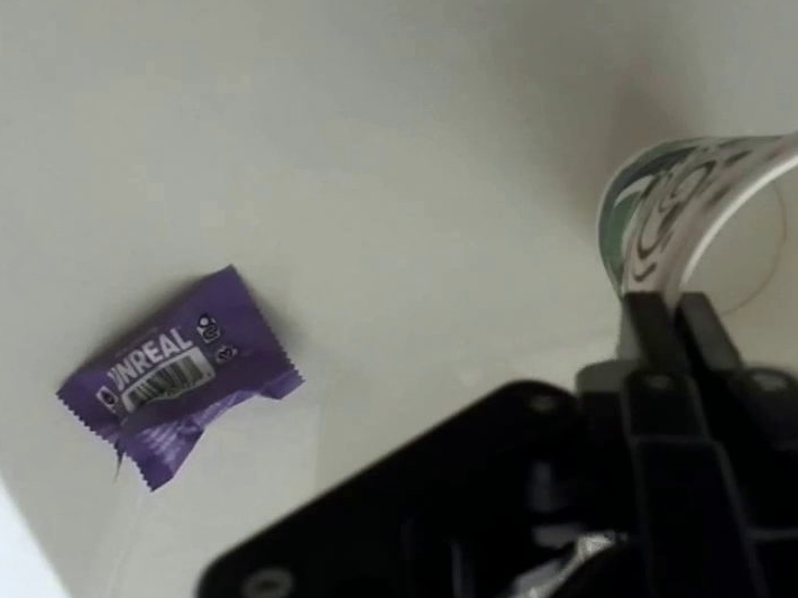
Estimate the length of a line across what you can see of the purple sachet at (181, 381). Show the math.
Actual size ≈ 6.8 cm
Endpoints: (104, 438), (265, 322)
Size in the image = √((265 - 104)² + (438 - 322)²) = 198 px
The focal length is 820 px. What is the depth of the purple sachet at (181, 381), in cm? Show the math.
Distance = focal length × actual size / size in the image = 820 × 6.8 / 198 = 28.2 cm
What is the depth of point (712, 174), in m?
0.187
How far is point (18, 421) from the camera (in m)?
0.285
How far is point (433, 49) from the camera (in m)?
0.270
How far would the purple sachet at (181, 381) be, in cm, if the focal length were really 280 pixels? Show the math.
Distance = focal length × actual size / size in the image = 280 × 6.8 / 198 = 9.6 cm
